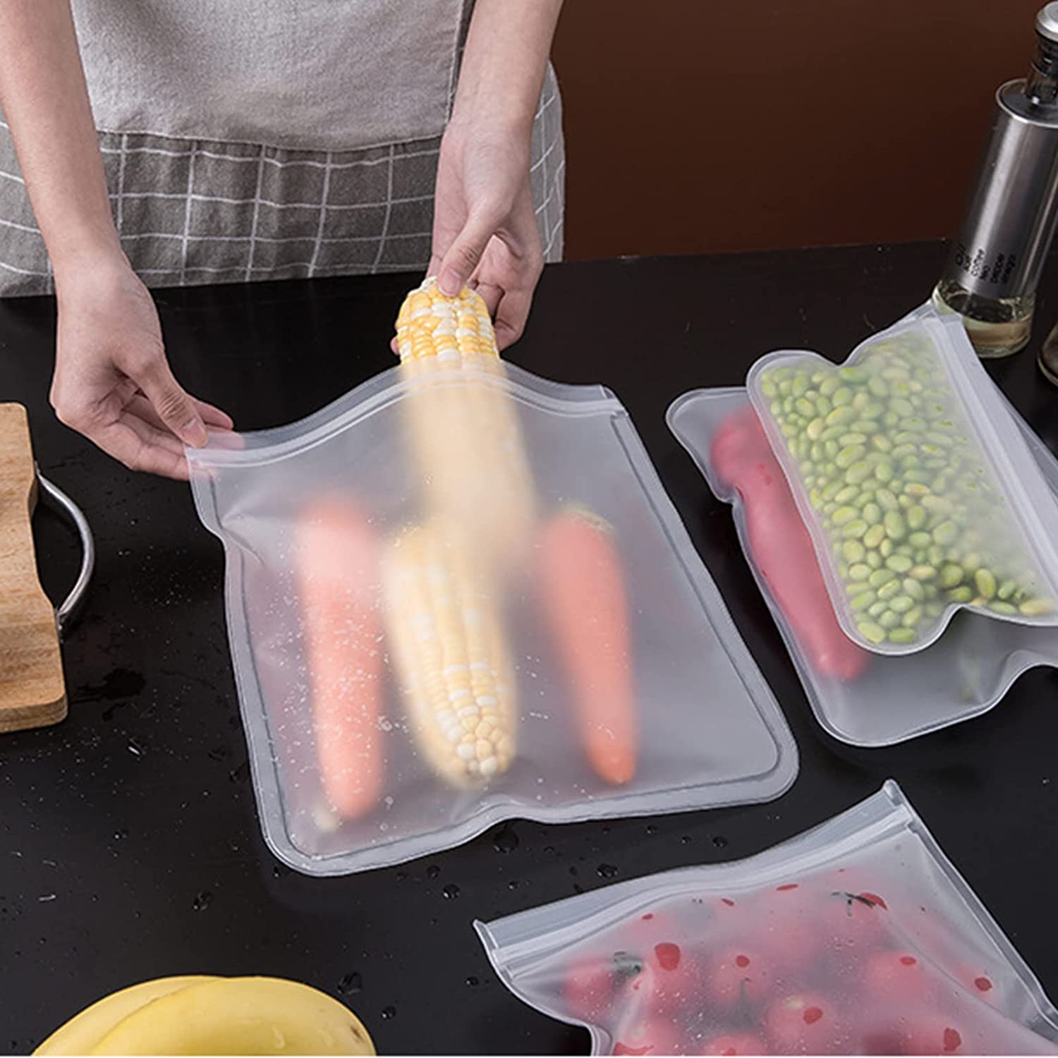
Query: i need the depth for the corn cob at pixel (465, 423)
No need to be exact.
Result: From the look of it, the corn cob at pixel (465, 423) is 104 cm from the camera.
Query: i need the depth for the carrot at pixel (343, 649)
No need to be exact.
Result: From the look of it, the carrot at pixel (343, 649) is 99 cm from the camera.
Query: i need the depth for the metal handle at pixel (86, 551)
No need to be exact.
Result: From the look of it, the metal handle at pixel (86, 551) is 105 cm from the camera.
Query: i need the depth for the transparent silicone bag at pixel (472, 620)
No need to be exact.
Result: From the look of it, the transparent silicone bag at pixel (472, 620) is 98 cm from the camera.
